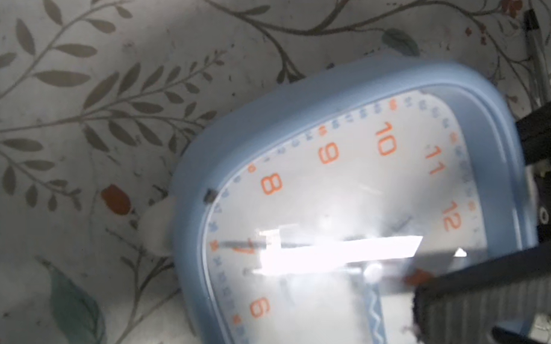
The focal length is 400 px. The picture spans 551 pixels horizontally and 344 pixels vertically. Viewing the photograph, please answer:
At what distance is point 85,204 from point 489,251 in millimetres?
122

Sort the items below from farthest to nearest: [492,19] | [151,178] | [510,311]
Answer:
1. [492,19]
2. [151,178]
3. [510,311]

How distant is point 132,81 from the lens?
0.110m

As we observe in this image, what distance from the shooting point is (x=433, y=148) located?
11.7 cm

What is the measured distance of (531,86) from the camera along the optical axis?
209 millimetres

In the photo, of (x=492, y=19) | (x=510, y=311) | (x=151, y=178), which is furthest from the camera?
(x=492, y=19)

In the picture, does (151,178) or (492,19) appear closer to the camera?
(151,178)

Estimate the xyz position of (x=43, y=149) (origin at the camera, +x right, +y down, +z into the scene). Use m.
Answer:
(-0.061, -0.006, 0.100)

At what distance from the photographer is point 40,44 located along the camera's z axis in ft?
0.319

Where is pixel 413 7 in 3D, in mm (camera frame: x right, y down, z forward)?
(54, -62, 165)

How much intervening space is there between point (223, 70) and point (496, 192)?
0.087m

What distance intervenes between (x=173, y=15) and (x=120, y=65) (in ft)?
0.070

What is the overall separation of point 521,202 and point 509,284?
1.56 inches

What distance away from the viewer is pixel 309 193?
10.6 centimetres

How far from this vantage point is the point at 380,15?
0.156 meters

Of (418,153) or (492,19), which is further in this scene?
(492,19)

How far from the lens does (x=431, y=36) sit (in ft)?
0.561

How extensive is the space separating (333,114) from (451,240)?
62 millimetres

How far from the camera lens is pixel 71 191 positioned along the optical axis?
0.104m

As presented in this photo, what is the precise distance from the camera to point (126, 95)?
0.110 metres

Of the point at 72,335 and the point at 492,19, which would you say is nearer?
the point at 72,335

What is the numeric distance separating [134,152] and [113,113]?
1.2cm

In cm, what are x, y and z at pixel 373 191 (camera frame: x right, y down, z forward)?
(2.6, 0.5, 11.3)
